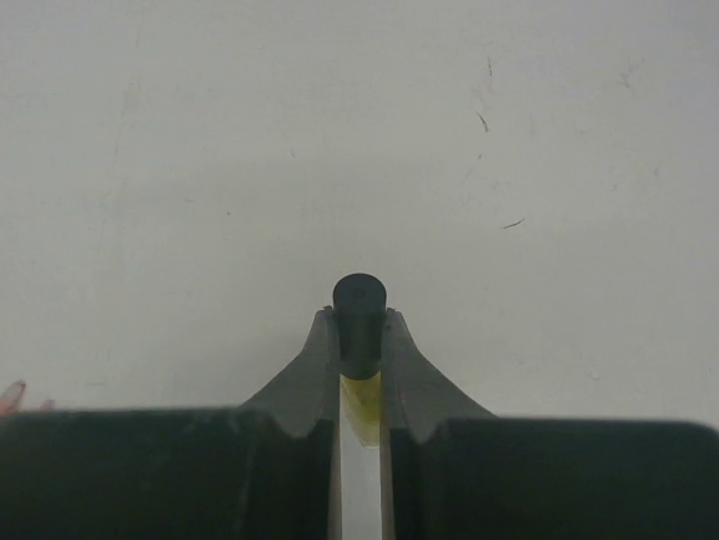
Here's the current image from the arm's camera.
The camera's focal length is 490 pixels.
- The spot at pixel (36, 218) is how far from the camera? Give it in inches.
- Approximately 10.8 in.
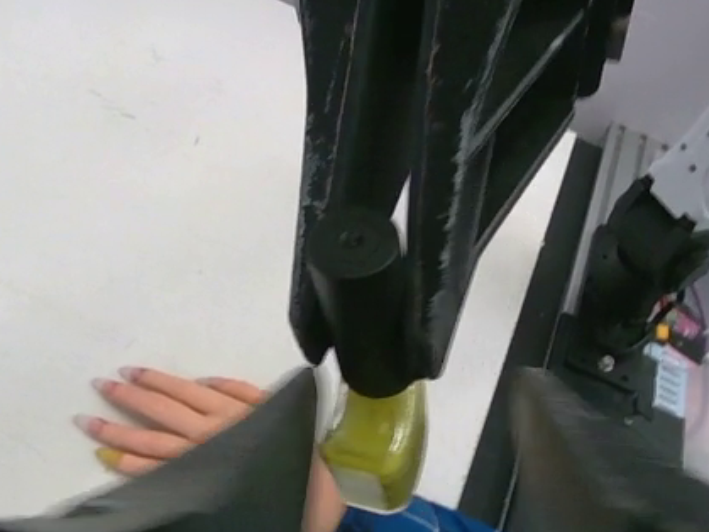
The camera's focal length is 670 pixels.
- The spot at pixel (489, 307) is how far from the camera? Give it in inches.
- Approximately 23.3 in.
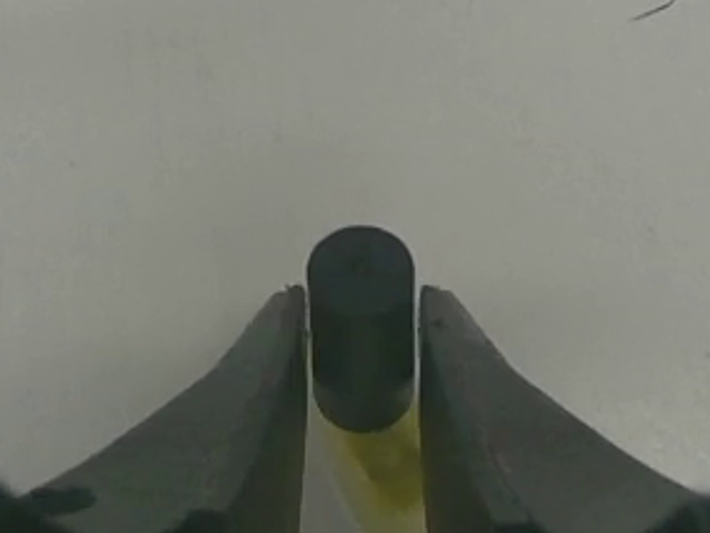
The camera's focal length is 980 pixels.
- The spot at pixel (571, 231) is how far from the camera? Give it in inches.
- Approximately 7.9 in.
